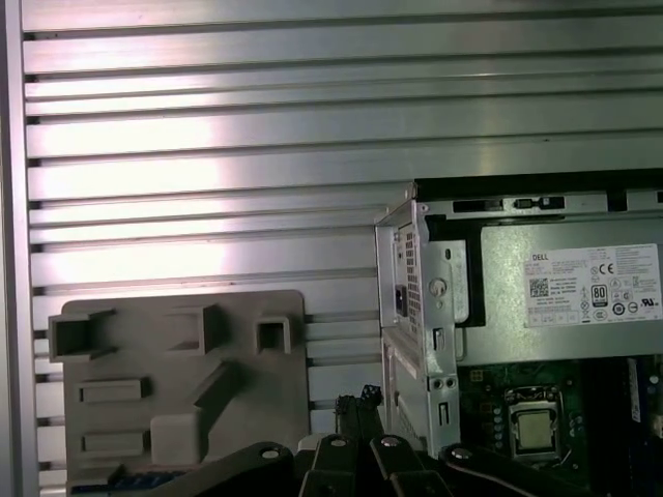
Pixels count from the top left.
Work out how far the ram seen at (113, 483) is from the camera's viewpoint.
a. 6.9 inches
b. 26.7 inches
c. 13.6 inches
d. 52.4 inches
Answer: c. 13.6 inches
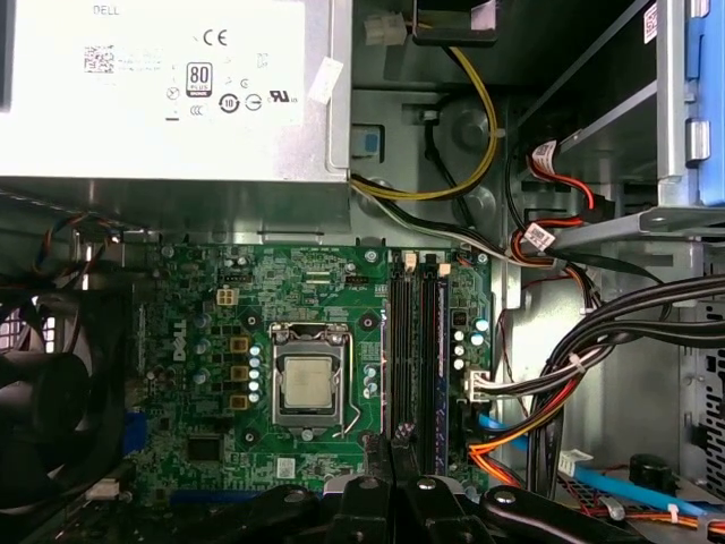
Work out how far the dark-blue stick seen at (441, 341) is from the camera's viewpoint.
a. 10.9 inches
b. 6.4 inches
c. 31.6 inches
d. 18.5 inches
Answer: a. 10.9 inches
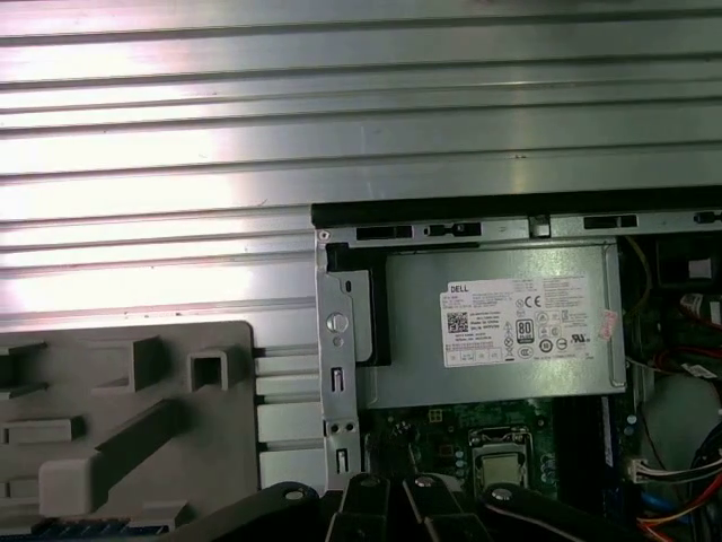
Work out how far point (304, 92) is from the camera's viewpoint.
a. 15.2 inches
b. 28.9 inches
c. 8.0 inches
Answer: a. 15.2 inches
